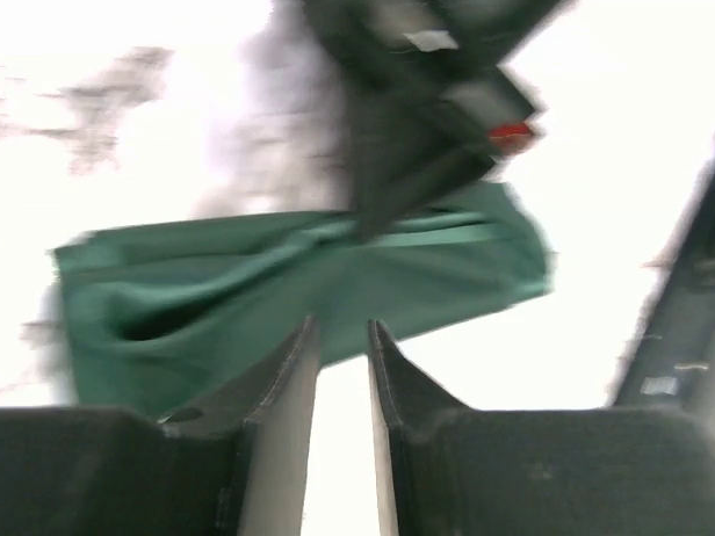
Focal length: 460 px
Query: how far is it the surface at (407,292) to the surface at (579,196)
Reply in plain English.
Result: Taking depth into account, the surface at (407,292) and the surface at (579,196) are 170 millimetres apart.
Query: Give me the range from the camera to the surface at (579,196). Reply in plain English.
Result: The camera sees the surface at (579,196) at a depth of 320 millimetres.
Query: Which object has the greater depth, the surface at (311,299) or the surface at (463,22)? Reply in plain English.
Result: Between the surface at (311,299) and the surface at (463,22), the greater distance from the camera belongs to the surface at (311,299).
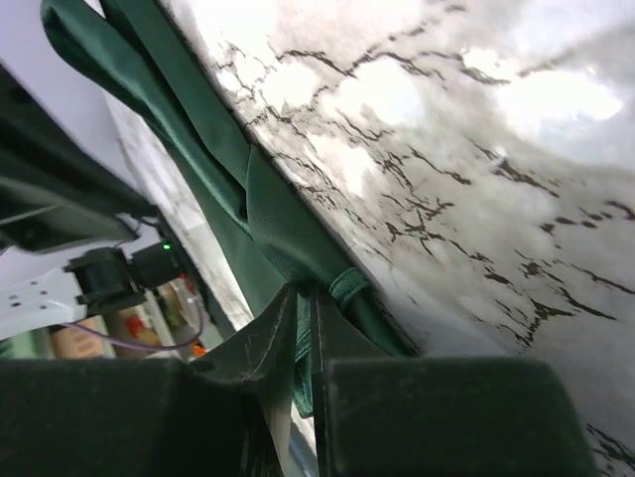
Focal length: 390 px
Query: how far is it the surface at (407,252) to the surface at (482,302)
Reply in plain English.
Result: Taking depth into account, the surface at (407,252) and the surface at (482,302) are 23 millimetres apart.
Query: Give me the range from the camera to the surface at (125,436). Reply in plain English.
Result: The camera sees the surface at (125,436) at a depth of 32 millimetres.
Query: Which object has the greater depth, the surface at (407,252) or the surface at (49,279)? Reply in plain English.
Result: Between the surface at (407,252) and the surface at (49,279), the greater distance from the camera belongs to the surface at (49,279).
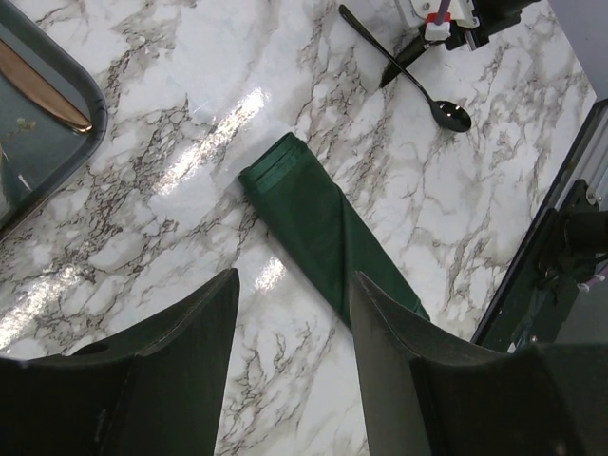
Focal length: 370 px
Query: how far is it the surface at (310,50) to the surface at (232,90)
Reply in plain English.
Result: Taking depth into account, the surface at (310,50) and the surface at (232,90) are 100 millimetres apart.
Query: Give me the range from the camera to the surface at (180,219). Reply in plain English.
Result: The camera sees the surface at (180,219) at a depth of 306 millimetres.
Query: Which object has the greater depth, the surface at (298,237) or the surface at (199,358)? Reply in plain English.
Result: Between the surface at (298,237) and the surface at (199,358), the greater distance from the camera belongs to the surface at (298,237).
